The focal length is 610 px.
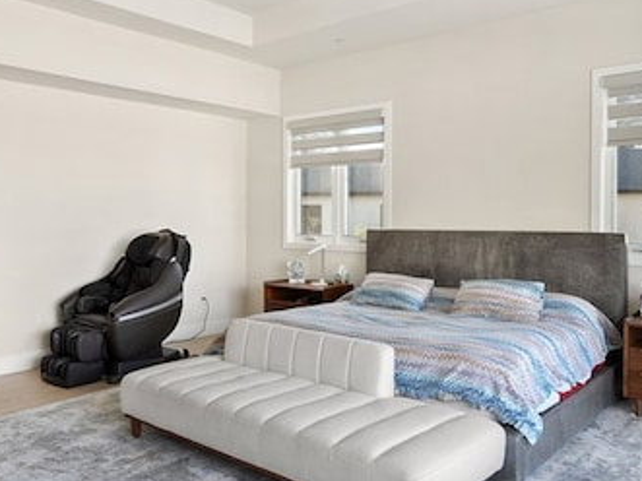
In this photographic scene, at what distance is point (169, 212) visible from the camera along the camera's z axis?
5941mm

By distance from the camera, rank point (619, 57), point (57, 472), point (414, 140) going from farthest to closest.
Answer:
point (414, 140)
point (619, 57)
point (57, 472)

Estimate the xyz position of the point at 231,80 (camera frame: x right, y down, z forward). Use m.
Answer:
(-0.90, -1.57, 5.94)

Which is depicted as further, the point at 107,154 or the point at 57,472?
the point at 107,154

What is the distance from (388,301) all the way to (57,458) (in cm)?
262

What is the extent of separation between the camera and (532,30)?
4.96 meters

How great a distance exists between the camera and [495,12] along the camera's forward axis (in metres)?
4.90

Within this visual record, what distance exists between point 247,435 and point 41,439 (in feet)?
4.50

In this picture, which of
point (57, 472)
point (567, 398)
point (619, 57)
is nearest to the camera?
point (57, 472)

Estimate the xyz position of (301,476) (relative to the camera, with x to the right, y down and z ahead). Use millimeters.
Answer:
(-92, 975, 2536)

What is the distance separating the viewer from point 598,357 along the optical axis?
414cm

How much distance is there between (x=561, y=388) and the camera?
3518 mm

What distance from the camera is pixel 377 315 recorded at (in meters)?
4.36

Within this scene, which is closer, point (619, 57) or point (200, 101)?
point (619, 57)

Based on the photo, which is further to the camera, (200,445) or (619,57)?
(619,57)

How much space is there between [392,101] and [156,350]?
3.03 meters

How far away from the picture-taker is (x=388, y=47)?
18.6ft

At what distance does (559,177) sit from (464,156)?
29.8 inches

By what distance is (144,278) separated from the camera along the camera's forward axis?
5116 millimetres

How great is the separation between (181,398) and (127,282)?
250 cm

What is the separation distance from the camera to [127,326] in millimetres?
4506

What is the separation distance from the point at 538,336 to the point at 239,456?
1876 mm

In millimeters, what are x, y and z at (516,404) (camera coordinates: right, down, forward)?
(876, 756, 2993)
